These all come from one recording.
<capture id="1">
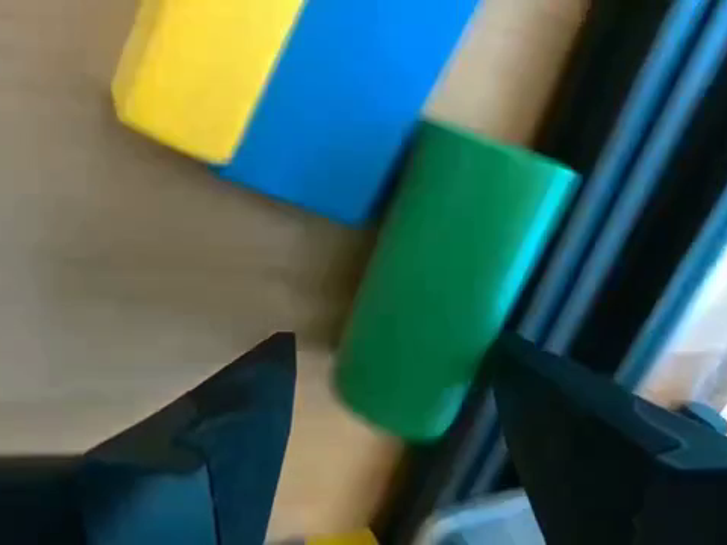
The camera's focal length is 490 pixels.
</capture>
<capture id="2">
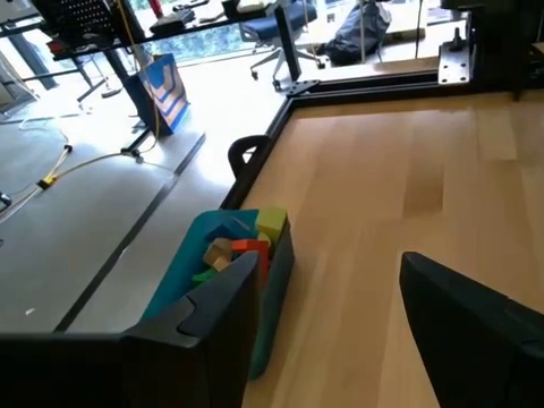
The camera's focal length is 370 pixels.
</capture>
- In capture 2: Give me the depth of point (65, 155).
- Approx. 127.5 inches.
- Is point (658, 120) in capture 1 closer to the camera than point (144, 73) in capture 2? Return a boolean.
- True
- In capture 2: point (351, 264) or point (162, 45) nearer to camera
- Point (351, 264).
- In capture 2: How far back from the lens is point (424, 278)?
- Approx. 3.4 inches.
